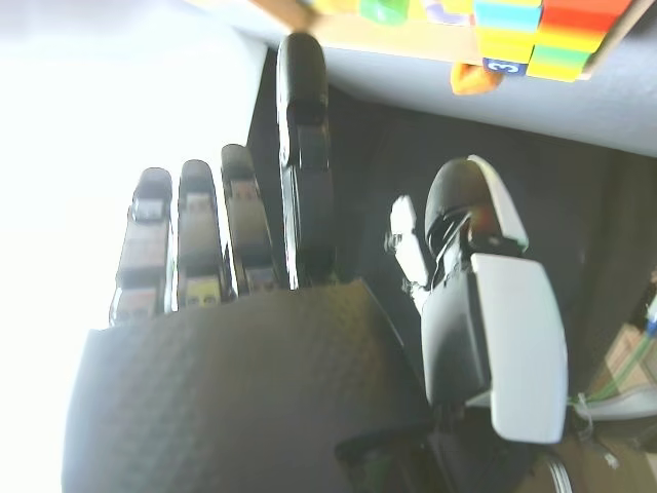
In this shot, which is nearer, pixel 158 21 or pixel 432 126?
pixel 158 21

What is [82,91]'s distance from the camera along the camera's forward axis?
0.342 metres

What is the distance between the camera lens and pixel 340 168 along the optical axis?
0.766m

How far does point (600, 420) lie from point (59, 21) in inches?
31.38

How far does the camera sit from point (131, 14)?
344 millimetres

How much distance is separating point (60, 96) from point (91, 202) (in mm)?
120

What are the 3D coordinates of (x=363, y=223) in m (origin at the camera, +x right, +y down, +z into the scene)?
(0.077, -0.079, 0.795)

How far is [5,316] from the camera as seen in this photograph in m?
0.363

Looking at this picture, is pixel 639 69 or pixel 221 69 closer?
pixel 639 69

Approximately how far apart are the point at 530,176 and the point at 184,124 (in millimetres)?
658

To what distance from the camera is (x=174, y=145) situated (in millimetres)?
429

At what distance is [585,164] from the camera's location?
2.100 ft

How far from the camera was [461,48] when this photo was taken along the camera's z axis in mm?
242

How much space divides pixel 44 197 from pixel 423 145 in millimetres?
668

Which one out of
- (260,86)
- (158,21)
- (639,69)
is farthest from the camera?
(260,86)

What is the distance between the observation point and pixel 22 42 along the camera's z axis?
0.294m

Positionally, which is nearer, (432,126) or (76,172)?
(76,172)

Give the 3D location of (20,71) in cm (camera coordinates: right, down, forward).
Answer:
(-30.8, -18.2, 30.2)

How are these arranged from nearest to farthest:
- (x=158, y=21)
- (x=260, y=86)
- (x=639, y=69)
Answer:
(x=639, y=69), (x=158, y=21), (x=260, y=86)

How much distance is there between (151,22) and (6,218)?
272 mm

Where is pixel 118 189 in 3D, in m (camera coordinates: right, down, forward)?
(-0.269, -0.084, 0.401)

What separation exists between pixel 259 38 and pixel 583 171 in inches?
26.00

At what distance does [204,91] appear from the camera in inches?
16.94
